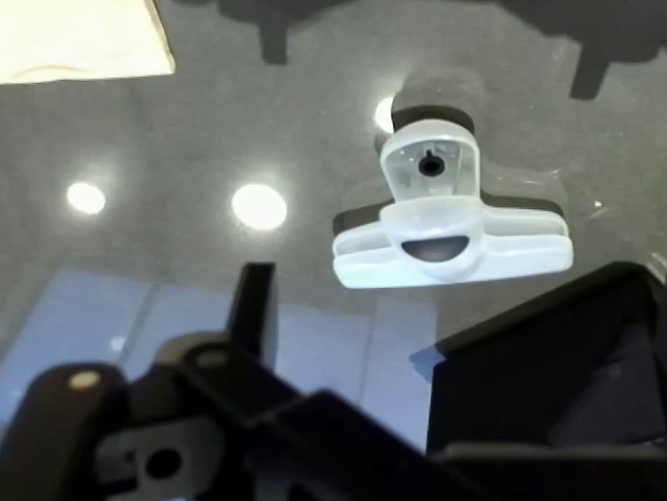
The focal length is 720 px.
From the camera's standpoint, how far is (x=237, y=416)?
0.100m

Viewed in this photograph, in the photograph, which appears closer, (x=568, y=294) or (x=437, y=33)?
(x=437, y=33)

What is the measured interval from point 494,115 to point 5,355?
0.994 ft

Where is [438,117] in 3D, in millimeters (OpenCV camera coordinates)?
(35, -44, 237)

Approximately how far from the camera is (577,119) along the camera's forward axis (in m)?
0.229

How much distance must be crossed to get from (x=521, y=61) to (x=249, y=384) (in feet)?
0.496

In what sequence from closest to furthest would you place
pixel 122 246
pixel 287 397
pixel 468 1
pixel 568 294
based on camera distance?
pixel 287 397 < pixel 468 1 < pixel 568 294 < pixel 122 246

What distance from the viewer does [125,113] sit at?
26.1 centimetres

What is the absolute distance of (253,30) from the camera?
0.744ft

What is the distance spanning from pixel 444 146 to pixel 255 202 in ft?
0.274

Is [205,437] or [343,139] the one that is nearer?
[205,437]

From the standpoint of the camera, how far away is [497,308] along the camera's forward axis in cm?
29.8

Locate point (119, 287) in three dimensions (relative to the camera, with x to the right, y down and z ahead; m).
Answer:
(-0.099, 0.017, 0.335)

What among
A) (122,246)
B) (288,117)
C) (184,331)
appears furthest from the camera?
(184,331)

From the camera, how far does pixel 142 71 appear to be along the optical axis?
0.806ft

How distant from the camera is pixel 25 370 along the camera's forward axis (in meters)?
0.406

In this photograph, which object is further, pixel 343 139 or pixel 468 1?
pixel 343 139

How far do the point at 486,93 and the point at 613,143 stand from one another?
0.150 ft

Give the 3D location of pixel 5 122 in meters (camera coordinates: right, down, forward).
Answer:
(-0.126, -0.049, 0.275)

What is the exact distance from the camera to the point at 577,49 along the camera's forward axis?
21.1 cm

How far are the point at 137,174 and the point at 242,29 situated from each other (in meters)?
0.082

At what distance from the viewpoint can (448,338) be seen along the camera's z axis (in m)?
0.317

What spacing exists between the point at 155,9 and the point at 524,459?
0.187m
